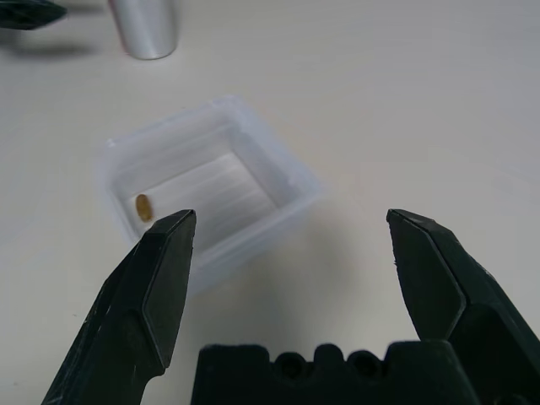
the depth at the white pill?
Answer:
I'd need a view that shows the white pill, and this one doesn't.
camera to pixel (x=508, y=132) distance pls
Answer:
31.4 cm
